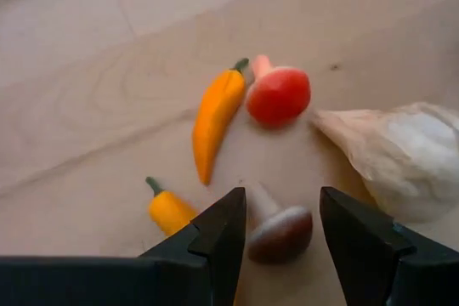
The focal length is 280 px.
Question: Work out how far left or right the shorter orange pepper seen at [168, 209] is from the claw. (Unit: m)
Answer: 0.045 m to the left.

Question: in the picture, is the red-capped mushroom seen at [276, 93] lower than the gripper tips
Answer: No.

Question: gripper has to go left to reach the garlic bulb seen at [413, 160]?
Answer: No.

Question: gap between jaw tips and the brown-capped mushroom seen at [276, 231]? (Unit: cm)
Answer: 1.1 cm.

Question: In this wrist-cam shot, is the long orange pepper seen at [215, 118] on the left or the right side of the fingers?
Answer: Left.

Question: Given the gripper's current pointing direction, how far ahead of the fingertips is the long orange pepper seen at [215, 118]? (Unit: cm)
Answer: 2.1 cm.

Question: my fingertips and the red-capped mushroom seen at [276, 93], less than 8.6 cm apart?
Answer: Yes.

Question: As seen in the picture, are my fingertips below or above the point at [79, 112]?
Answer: Below.

